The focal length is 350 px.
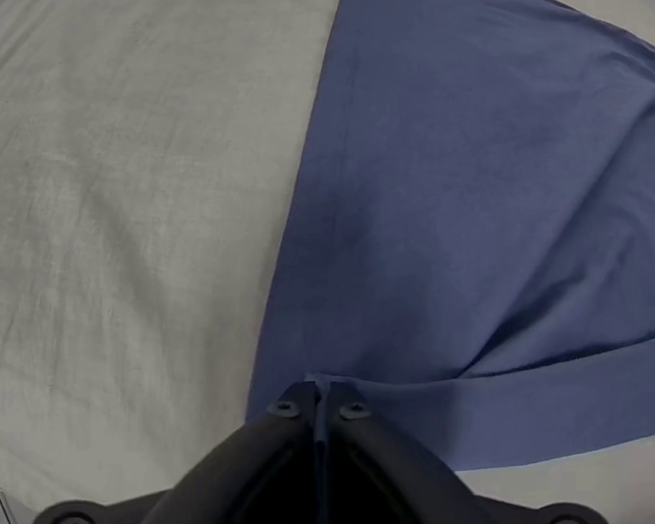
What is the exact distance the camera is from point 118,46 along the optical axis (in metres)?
0.19

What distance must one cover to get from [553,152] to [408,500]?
204 mm

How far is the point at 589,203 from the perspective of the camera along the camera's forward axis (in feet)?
0.55

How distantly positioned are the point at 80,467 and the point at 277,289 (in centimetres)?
11.2

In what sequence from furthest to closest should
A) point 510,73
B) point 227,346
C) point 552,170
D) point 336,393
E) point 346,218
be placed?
point 510,73 → point 552,170 → point 346,218 → point 227,346 → point 336,393

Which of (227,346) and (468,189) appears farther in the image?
(468,189)

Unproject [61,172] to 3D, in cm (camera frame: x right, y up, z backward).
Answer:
(-14.3, 4.5, -14.9)

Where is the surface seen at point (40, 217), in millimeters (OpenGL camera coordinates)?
(-145, 19, -138)

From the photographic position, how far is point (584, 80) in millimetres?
219

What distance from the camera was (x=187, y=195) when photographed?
0.15 m

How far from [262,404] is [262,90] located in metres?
0.16

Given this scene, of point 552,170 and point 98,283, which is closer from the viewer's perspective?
point 98,283

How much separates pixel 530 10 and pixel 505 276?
309mm

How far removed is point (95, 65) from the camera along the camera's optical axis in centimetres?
18.2

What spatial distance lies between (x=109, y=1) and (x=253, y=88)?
21.1 centimetres

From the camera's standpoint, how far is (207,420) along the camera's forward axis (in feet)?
0.38

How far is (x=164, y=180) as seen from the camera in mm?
151

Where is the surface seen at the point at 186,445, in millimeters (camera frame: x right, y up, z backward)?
(-51, -68, -112)

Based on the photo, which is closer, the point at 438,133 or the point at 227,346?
the point at 227,346

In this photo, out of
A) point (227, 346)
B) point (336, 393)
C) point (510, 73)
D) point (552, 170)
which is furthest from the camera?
point (510, 73)

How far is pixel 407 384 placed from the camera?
12.7 cm

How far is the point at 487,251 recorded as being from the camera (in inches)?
5.91
